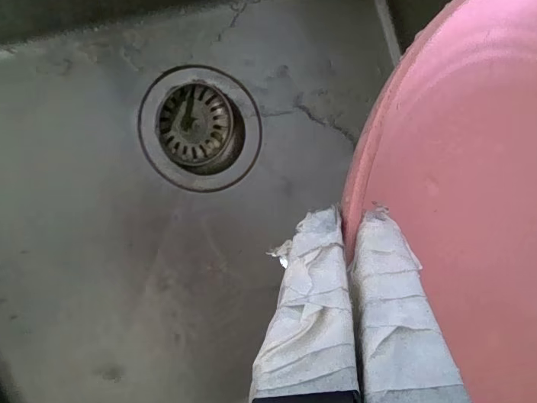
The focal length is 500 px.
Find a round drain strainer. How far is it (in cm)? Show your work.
Position in the image: (195, 123)
Edge pixels: (190, 84), (201, 165)
Apparent span = √((201 - 190)² + (165 - 84)²) = 82 px
Physical span ≈ 7.8 cm
Depth = focal length · physical span / apparent span = 500 · 7.8 / 82 = 47.6 cm
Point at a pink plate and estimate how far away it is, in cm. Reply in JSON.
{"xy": [527, 161], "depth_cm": 18.7}
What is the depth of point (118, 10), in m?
0.419
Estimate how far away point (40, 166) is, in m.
0.420
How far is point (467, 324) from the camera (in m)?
0.181
